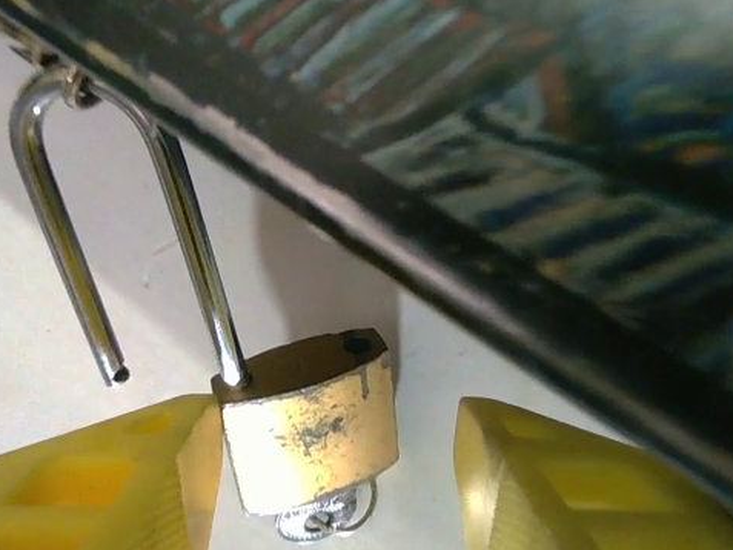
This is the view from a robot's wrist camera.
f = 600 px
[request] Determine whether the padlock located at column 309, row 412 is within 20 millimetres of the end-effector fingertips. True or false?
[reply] true
